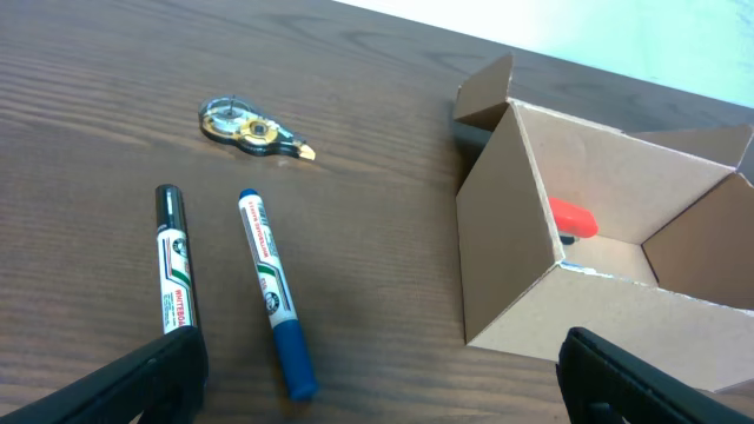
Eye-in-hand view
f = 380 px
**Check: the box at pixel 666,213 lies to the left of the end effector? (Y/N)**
N.

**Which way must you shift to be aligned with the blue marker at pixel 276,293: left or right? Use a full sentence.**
Relative to the gripper, the blue marker at pixel 276,293 is on the left.

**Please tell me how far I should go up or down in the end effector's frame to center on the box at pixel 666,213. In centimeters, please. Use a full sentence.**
For the arm to point straight at the box at pixel 666,213, its up/down shift in the gripper's own frame is 7.3 centimeters down.

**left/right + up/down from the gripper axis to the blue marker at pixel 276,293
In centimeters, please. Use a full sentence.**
To line the gripper up with the blue marker at pixel 276,293 in its own frame, it should move 5.8 centimeters left and 6.4 centimeters down.

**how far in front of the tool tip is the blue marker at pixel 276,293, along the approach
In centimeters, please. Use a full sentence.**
The gripper's remaining advance to be level with the blue marker at pixel 276,293 is 10.3 centimeters.

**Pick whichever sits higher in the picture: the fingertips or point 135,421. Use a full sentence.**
In the picture, the fingertips appear higher than point 135,421.

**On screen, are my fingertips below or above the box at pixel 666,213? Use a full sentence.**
In the image, the fingertips are below the box at pixel 666,213.

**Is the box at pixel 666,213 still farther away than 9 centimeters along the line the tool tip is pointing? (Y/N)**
Y.

